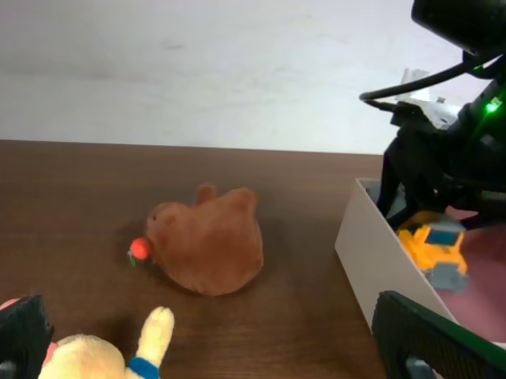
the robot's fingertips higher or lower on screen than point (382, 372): Higher.
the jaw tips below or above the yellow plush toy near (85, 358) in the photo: Above.
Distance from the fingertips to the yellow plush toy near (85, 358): 14 cm.
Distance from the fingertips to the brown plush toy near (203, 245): 20 cm.
